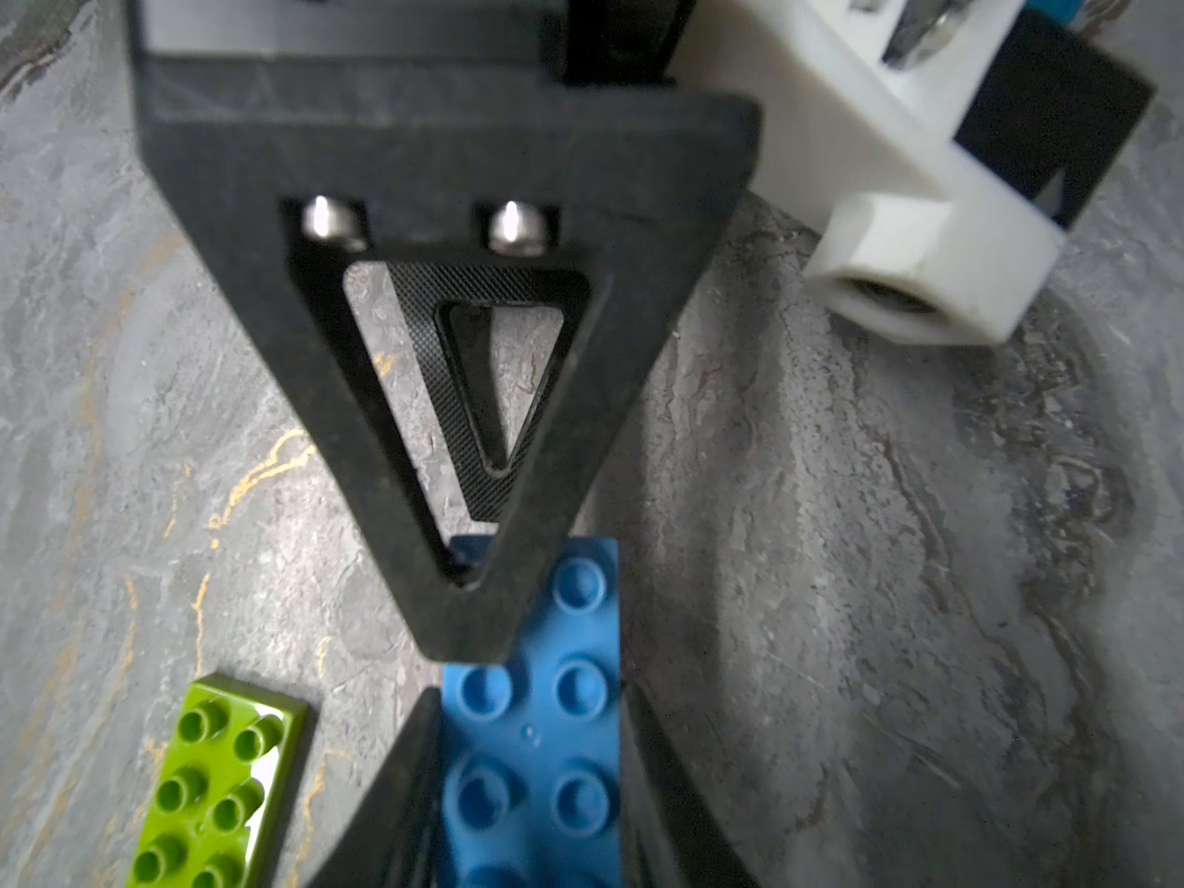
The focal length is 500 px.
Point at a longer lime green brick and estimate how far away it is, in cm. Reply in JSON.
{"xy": [212, 818], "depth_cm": 12.9}
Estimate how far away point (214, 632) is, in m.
0.146
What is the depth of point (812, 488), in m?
0.147
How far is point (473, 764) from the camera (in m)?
0.082
